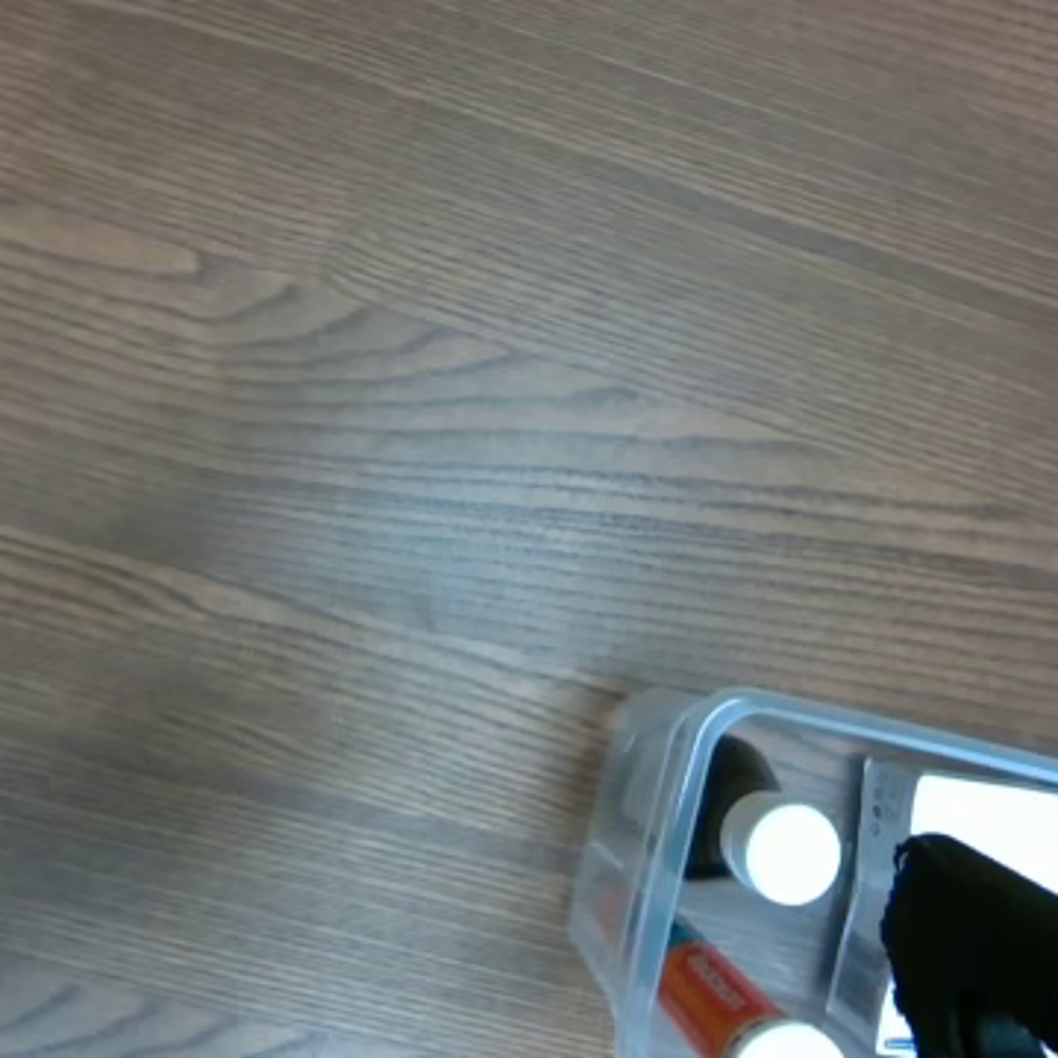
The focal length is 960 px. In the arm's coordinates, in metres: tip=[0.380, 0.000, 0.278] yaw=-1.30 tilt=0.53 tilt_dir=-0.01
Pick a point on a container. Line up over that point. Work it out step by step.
Container: at (821, 974)
Where the gripper would land: (309, 654)
Gap right in the image ≈ 0.219 m
Gap up in the image ≈ -0.137 m
Image right, in the arm's axes = (cos(yaw), sin(yaw)) = (cos(-1.30), sin(-1.30)) = (0.267, -0.964)
Image up, in the arm's axes = (-sin(yaw), cos(yaw)) = (0.964, 0.267)
Move = gap right × image right + gap up × image up = 0.219 × (0.267, -0.964) + (-0.137) × (0.964, 0.267) = (-0.074, -0.248) m
Target = tip + move = (0.380, 0.000) + (-0.074, -0.248) = (0.306, -0.248) m
Length of the move = √((-0.074)² + (-0.248)²) = 0.259 m
Lined up already (within 0.02 m)? 0.259 ≥ 0.02, so no
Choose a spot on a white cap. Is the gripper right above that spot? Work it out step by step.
White cap: at (783, 847)
Where the gripper would land: (309, 654)
Gap right in the image ≈ 0.135 m
Gap up in the image ≈ -0.049 m
Image right, in the arm's axes = (cos(yaw), sin(yaw)) = (cos(-1.30), sin(-1.30)) = (0.267, -0.964)
Image up, in the arm's axes = (-sin(yaw), cos(yaw)) = (0.964, 0.267)
Move = gap right × image right + gap up × image up = 0.135 × (0.267, -0.964) + (-0.049) × (0.964, 0.267) = (-0.011, -0.143) m
Target = tip + move = (0.380, 0.000) + (-0.011, -0.143) = (0.369, -0.143) m
Length of the move = √((-0.011)² + (-0.143)²) = 0.143 m
Lined up (within 0.02 m)? 0.143 ≥ 0.02, so no
